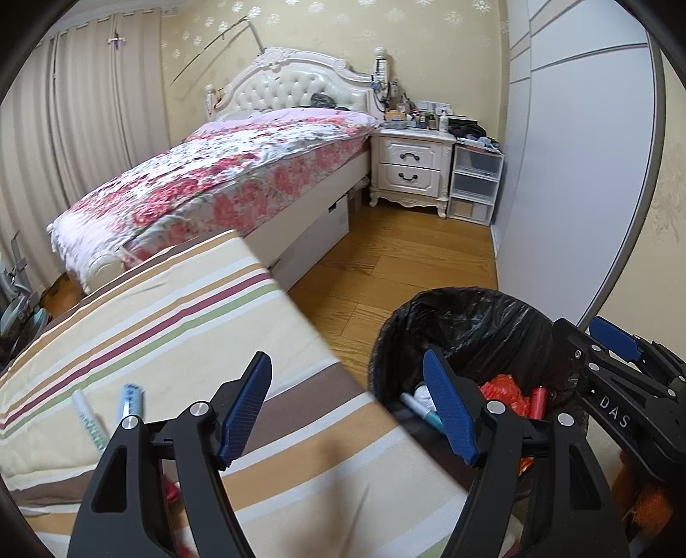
Of the point at <542, 295> and the striped table at <172, 318>, the one in front from the camera's view is the striped table at <172, 318>.
Between the point at <397, 103> and the point at <533, 395>, the one closer to the camera is the point at <533, 395>.
The Euclidean distance from the striped table at <172, 318> to the point at <397, 103> measures 201.7 cm.
The distance between the lens and the point at <509, 304> is 31.3 cm.
